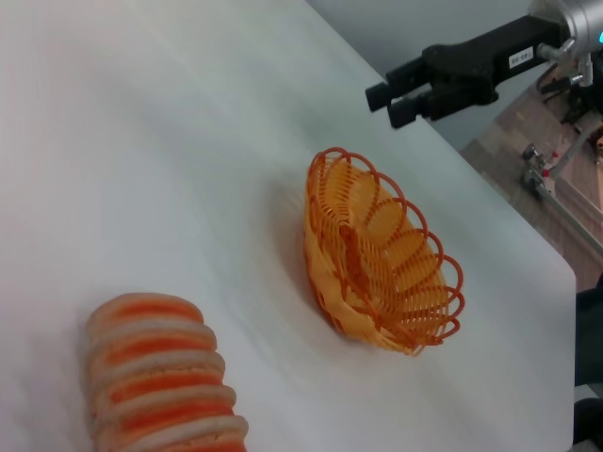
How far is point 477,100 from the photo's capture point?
45.9 centimetres

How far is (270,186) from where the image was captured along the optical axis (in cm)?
44.4

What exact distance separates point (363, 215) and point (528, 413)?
20.7 centimetres

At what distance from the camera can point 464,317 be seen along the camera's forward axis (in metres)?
0.500

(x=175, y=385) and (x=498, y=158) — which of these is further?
(x=498, y=158)

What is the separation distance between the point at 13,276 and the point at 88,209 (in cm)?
6.3

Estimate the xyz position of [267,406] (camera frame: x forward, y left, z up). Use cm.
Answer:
(30.2, 1.5, -9.3)

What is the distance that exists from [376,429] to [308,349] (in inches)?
2.40

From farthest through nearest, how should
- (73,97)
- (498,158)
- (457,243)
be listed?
1. (498,158)
2. (457,243)
3. (73,97)

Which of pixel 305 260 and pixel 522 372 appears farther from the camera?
pixel 522 372

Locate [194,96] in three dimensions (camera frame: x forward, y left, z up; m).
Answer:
(0.461, 0.080, 0.106)

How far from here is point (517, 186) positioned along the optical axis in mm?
2911

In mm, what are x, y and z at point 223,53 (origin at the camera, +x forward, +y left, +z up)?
(547, 68, 167)

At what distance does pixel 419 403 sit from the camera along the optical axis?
15.11 inches

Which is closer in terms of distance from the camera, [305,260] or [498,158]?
[305,260]

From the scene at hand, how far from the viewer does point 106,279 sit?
291 millimetres

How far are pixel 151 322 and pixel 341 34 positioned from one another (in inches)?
27.38

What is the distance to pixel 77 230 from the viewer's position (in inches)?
11.83

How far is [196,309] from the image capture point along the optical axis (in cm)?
27.0

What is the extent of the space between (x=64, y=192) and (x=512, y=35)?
14.03 inches

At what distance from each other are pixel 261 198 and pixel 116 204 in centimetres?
12.4

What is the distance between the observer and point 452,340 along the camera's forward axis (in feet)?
1.524

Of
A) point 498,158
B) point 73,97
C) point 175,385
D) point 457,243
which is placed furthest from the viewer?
point 498,158
